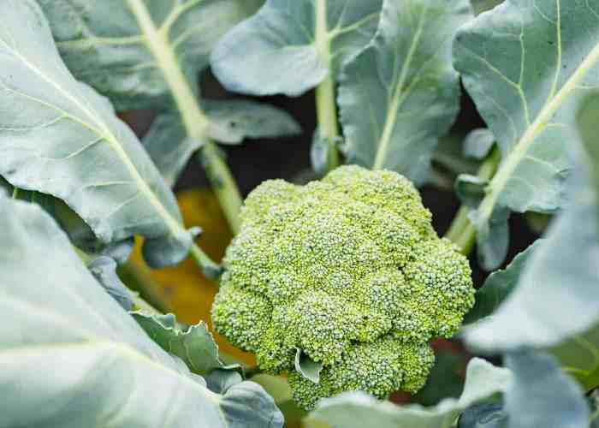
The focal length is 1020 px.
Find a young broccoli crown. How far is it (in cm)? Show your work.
Position in the image: (341, 284)
Endpoints: (225, 264), (471, 305)
Size in pixels = √((471 − 225)² + (305 − 264)²) = 249 px
Actual size ≈ 13.0 cm
Depth = focal length × actual size ÷ size in pixels = 1020 × 13.0 ÷ 249 = 53.3 cm
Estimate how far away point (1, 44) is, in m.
0.52
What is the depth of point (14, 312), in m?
0.43
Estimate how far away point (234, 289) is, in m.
0.55
